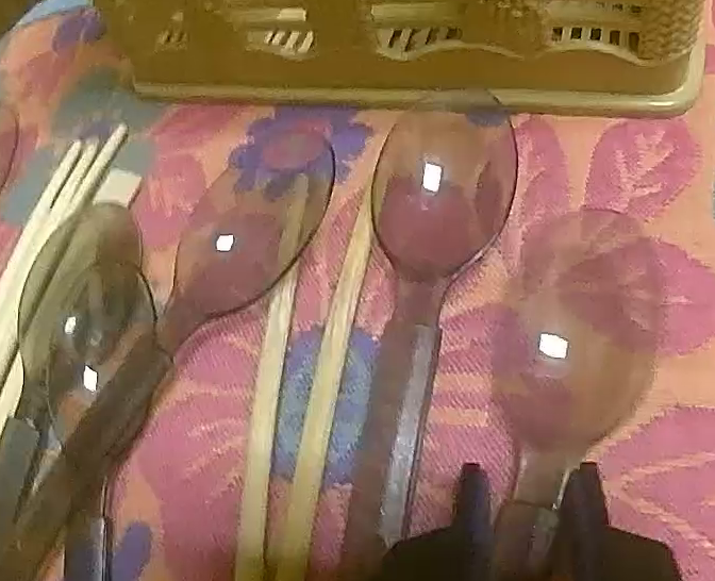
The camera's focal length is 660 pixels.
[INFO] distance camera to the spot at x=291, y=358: 15 cm
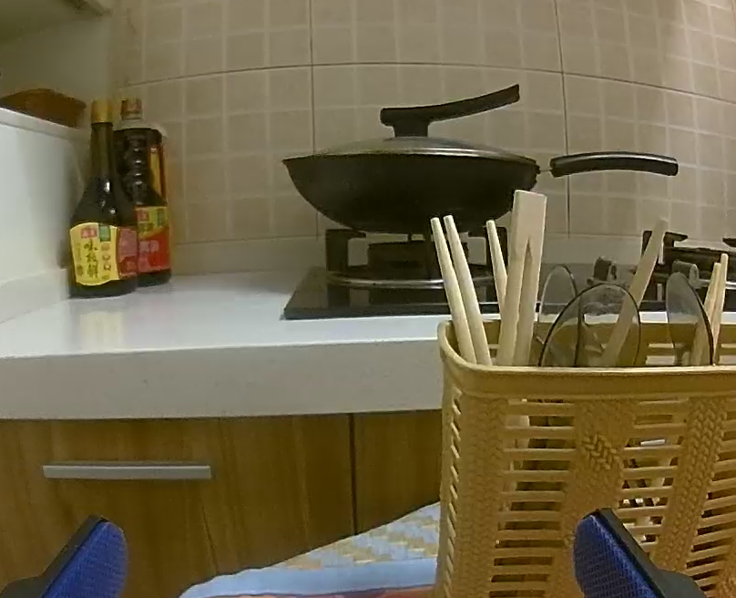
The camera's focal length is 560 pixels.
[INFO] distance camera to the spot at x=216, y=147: 92 cm
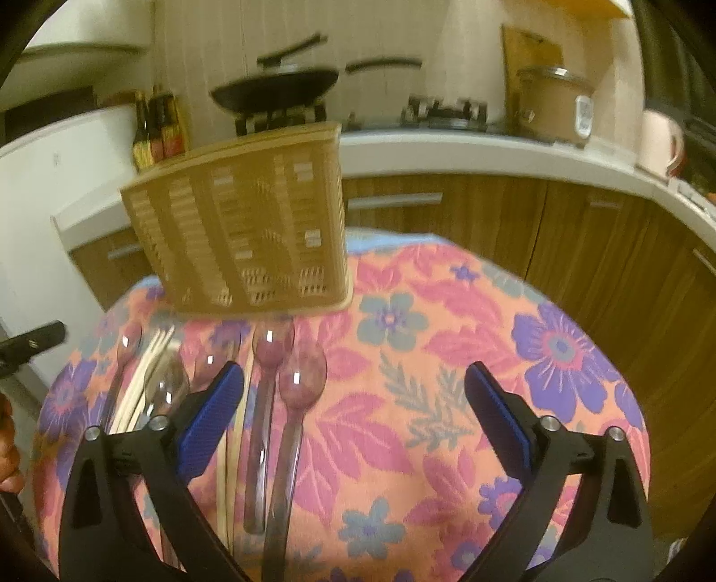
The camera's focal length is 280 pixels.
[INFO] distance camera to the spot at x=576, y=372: 16 cm
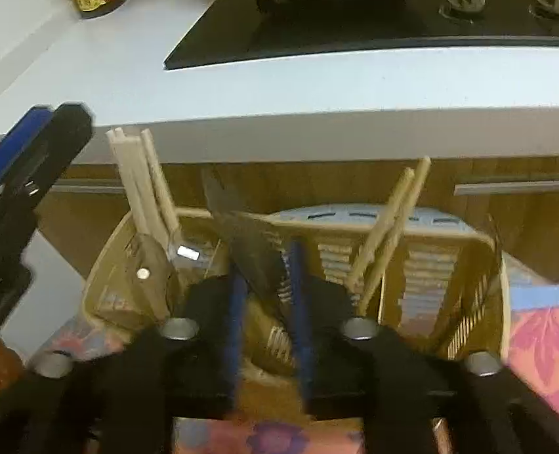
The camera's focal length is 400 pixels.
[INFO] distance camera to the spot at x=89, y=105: 38 cm
